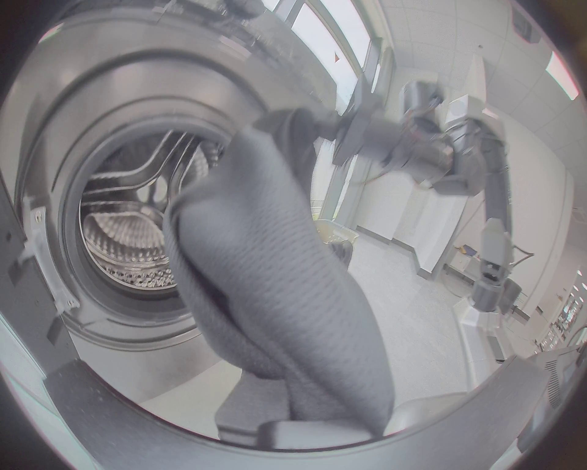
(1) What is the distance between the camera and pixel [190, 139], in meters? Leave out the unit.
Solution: 0.362
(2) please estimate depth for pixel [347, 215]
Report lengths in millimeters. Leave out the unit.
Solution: 2079
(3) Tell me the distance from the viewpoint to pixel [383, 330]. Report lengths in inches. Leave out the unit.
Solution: 27.7
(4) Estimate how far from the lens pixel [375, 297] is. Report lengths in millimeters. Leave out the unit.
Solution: 959
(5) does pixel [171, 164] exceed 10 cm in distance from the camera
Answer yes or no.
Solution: Yes
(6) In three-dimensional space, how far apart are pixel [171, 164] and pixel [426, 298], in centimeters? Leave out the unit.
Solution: 183.2
